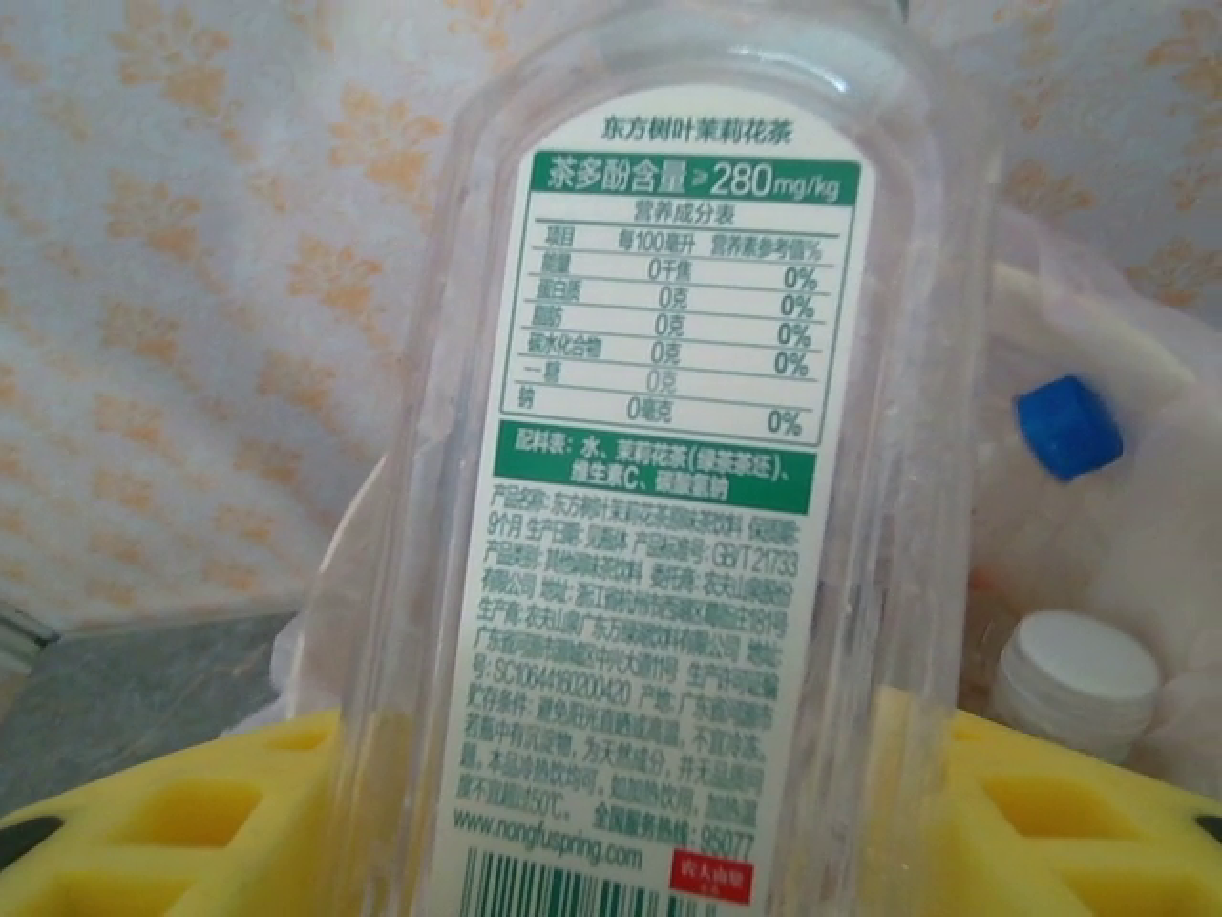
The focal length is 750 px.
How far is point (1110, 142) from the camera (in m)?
0.332
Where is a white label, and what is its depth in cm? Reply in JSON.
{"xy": [694, 218], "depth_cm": 6.6}
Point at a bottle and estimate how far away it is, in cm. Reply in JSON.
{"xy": [1075, 686], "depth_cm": 20.7}
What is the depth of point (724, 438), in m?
0.064
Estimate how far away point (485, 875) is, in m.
0.065
